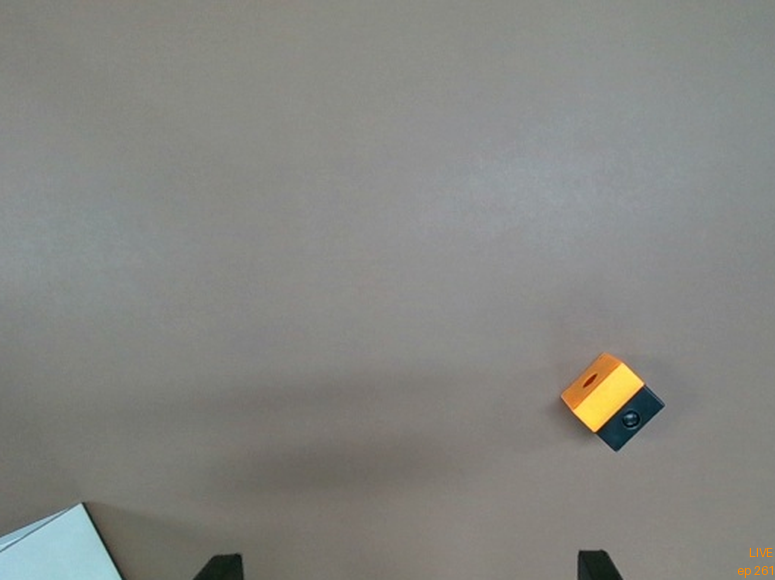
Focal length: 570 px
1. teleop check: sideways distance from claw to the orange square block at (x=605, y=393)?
174 millimetres right.
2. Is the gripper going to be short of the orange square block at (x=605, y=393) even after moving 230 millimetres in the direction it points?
Yes.
